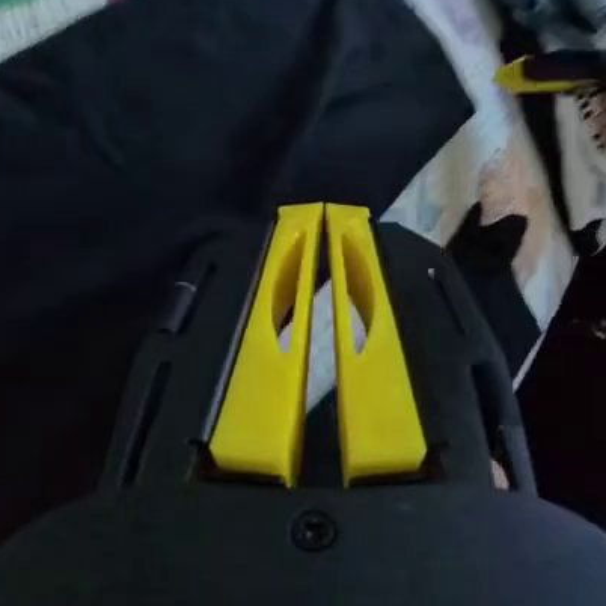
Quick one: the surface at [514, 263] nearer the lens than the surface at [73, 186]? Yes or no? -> no
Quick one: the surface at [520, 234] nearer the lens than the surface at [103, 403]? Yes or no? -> no
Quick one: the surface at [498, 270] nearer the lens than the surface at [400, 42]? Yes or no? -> no
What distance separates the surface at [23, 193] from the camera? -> The camera is 15.3 centimeters from the surface at [23, 193].
